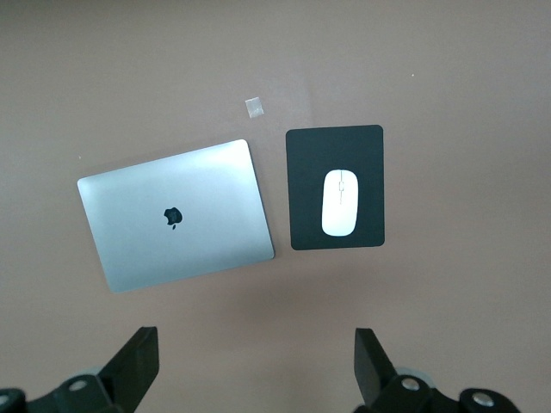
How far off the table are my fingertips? 0.418 metres
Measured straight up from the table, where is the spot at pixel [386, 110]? 0.000 metres
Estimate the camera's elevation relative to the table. 0.571 metres
